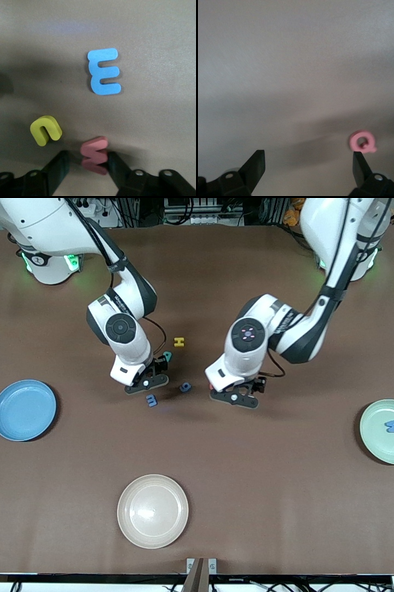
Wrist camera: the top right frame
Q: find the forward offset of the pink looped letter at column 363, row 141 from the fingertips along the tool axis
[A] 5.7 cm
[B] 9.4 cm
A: [A] 5.7 cm
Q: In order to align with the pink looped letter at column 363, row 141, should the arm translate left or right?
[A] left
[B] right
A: [B] right
